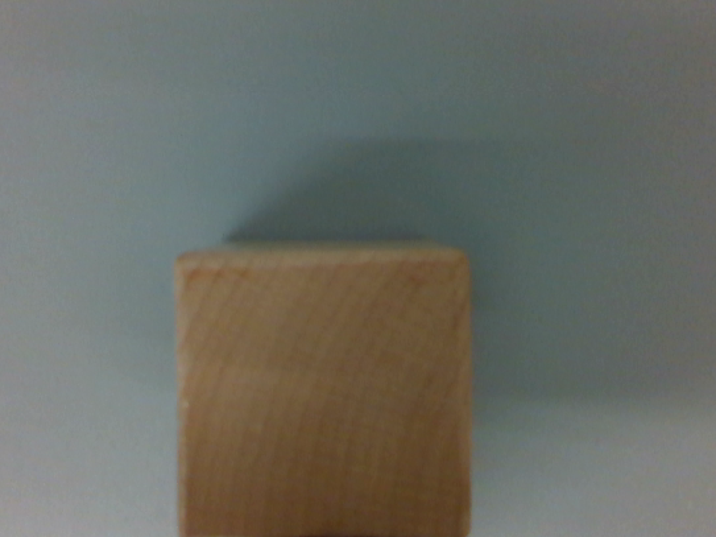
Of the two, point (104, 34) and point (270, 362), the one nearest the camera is point (270, 362).
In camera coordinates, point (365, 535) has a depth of 11.7 cm.
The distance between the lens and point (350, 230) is 15.7 cm.
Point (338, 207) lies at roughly 15.7 cm from the camera.
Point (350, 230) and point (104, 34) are 5.9 cm apart.
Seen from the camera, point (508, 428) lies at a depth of 16.2 cm.
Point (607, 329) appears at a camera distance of 16.1 cm.
